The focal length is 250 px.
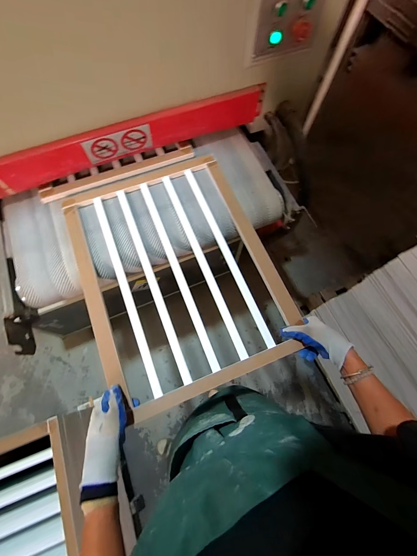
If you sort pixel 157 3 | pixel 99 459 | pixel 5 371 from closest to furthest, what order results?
pixel 99 459 → pixel 157 3 → pixel 5 371

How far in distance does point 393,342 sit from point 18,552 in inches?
72.08

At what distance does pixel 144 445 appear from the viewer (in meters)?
1.400

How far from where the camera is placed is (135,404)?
1.850ft

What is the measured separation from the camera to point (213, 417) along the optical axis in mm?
563

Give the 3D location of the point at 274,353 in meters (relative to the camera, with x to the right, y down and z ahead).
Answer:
(0.153, 0.178, 0.594)

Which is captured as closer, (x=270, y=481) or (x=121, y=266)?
(x=270, y=481)

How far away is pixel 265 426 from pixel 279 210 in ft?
2.009

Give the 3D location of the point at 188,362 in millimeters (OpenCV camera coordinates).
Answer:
(-47, 196, 583)

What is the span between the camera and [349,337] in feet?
3.447

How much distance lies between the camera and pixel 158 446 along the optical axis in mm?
1389

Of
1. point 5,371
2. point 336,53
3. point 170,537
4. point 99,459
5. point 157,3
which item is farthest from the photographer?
point 5,371

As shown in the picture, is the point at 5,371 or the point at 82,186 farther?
the point at 5,371

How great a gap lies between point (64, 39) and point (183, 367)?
0.840 meters

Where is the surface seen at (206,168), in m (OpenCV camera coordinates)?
(-0.007, -0.332, 0.765)

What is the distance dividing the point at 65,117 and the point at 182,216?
0.468 meters

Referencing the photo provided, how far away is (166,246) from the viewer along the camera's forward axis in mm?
678

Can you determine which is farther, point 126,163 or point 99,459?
point 126,163

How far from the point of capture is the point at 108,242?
68.3 cm

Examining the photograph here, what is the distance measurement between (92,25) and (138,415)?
0.910 m

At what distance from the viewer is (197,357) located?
0.586 metres

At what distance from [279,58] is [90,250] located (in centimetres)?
75.0

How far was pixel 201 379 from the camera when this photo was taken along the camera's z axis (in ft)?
1.871
